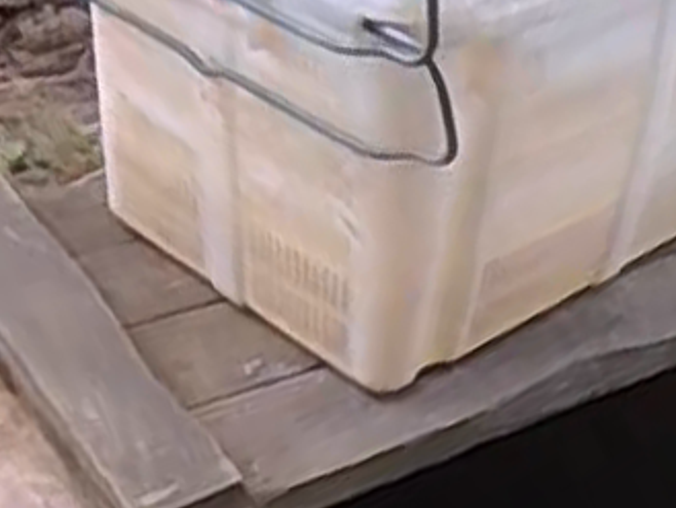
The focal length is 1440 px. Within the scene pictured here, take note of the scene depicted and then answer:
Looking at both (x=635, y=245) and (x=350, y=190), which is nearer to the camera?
(x=350, y=190)

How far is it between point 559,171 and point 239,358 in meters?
0.328

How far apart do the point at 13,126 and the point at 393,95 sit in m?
0.849

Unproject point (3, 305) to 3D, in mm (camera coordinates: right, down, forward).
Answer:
(-302, 46, 1358)

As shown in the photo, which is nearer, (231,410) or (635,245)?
(231,410)

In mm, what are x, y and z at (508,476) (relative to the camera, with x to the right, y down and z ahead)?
(148, 192, 1247)

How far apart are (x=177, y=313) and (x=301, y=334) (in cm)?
12.3

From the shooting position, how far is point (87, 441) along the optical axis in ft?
3.730

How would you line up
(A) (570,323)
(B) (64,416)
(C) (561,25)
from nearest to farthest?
(C) (561,25) < (B) (64,416) < (A) (570,323)

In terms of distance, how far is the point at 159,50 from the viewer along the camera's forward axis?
1.246 metres

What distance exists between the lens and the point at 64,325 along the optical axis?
1.293m

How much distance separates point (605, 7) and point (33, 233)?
0.568m

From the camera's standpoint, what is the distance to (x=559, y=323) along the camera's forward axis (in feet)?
4.425

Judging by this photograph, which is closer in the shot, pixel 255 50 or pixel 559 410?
pixel 255 50

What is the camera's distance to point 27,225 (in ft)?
4.489

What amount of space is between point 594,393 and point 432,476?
184 millimetres

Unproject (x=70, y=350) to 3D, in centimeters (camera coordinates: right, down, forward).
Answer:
(-22.6, 8.2, 126.9)

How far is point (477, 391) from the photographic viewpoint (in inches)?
49.89

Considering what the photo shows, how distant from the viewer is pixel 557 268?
1345 mm

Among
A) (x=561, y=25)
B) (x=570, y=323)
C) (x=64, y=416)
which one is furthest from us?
(x=570, y=323)

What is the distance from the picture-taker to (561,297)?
1359mm

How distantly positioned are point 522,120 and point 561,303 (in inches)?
8.73

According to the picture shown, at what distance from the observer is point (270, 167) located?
3.988 feet
